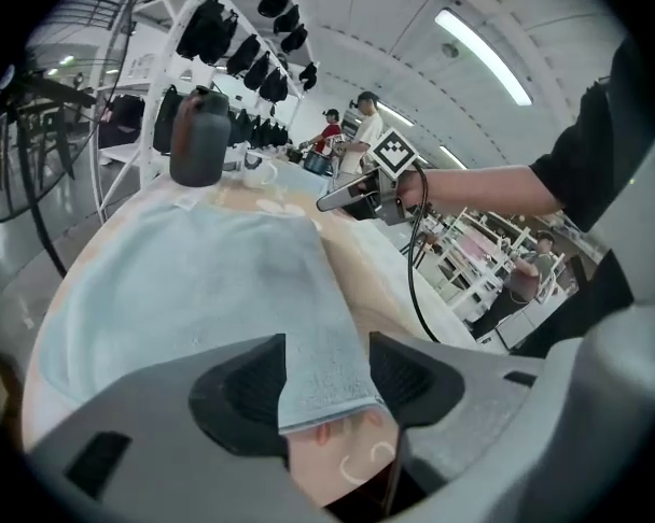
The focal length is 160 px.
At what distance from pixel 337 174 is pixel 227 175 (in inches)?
53.07

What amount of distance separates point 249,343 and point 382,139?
11.70 inches

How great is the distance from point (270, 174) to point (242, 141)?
0.879m

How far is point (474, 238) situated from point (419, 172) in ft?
7.755

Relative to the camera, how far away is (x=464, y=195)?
0.229m

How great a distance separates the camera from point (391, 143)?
8.22 inches

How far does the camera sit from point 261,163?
0.378 meters

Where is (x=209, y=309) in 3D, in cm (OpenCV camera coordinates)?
(-12.2, 5.1, 14.5)

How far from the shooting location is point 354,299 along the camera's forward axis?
0.259 m

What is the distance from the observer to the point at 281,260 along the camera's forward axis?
0.245m

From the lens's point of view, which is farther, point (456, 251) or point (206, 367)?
point (456, 251)

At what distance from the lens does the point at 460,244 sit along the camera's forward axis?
185.8 cm

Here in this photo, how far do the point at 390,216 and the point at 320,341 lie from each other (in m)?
0.236

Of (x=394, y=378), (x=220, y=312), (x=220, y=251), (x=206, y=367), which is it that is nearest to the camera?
(x=206, y=367)

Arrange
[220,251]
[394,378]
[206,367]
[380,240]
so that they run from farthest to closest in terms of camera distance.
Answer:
[380,240] > [220,251] > [394,378] > [206,367]

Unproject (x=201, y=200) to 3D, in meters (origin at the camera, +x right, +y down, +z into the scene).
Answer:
(-0.264, -0.125, 0.279)

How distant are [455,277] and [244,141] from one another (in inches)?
102.00

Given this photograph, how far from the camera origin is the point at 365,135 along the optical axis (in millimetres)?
1205

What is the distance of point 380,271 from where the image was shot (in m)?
0.365

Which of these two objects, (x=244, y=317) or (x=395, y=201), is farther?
(x=395, y=201)

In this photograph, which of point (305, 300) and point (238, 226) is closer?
point (305, 300)

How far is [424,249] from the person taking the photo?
214.3cm

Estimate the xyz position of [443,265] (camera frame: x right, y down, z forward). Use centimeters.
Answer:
(163.6, 6.7, 201.0)
